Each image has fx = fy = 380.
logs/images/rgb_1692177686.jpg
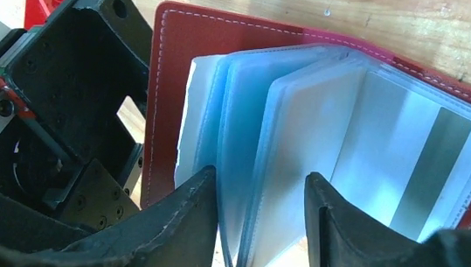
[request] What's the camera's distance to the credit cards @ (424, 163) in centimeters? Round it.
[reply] 13cm
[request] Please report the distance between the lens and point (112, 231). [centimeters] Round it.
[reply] 9cm
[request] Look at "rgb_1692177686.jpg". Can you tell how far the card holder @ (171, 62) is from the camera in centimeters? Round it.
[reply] 15cm
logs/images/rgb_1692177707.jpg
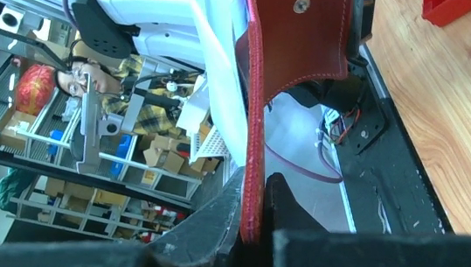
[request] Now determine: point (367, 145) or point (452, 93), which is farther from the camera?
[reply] Point (367, 145)
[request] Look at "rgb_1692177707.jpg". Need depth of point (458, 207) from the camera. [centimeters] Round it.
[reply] 34cm
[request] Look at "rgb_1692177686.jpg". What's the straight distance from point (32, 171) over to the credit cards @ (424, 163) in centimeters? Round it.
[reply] 15cm
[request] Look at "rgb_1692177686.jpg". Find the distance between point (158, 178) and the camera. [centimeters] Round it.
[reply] 17cm
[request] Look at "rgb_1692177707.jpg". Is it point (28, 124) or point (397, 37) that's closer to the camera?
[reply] Point (397, 37)
